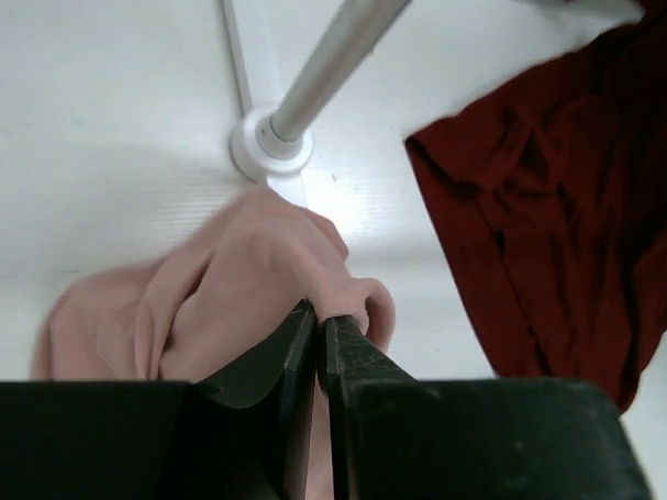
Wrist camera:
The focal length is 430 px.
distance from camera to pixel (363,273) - 0.36 metres
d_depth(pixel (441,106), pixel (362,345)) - 0.32 metres
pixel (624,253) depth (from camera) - 0.46 metres
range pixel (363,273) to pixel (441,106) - 0.19 metres
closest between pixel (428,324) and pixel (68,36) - pixel (68,36)
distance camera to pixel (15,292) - 0.27 metres
